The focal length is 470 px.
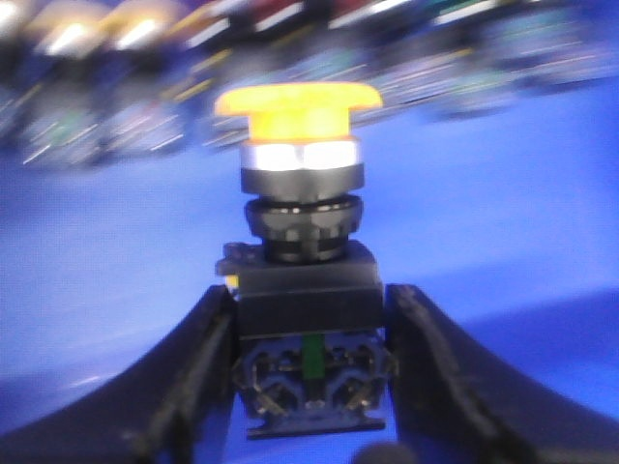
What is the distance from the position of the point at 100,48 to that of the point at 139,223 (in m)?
0.10

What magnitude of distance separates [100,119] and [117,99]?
0.01m

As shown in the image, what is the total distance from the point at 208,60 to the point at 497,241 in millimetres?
231

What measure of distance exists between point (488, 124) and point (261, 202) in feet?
0.90

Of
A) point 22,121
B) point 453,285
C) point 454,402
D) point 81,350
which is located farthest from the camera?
point 453,285

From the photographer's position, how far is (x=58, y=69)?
0.808ft

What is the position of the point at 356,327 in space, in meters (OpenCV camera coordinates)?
(0.011, 0.027, 0.109)

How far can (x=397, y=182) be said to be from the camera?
33.0cm

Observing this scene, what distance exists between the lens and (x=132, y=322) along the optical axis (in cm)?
28.7

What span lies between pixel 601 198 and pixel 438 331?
28.6 centimetres

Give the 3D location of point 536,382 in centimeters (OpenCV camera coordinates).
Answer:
(3.7, 2.8, 7.9)

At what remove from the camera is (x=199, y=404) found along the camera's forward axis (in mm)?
82

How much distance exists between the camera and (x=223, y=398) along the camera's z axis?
0.10 meters

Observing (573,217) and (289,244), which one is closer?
(289,244)

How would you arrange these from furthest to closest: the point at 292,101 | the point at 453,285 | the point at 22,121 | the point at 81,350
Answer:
the point at 453,285 > the point at 81,350 > the point at 22,121 > the point at 292,101

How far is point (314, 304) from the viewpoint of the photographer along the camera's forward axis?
0.11 metres

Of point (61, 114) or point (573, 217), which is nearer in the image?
point (61, 114)

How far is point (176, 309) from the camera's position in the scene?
0.962 feet

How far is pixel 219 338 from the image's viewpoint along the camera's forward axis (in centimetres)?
9.8

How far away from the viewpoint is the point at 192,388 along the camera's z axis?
3.09 inches

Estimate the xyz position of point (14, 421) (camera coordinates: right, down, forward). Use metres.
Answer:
(-0.165, 0.118, 0.266)

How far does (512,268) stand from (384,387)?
0.860 feet

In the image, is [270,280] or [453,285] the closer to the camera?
[270,280]
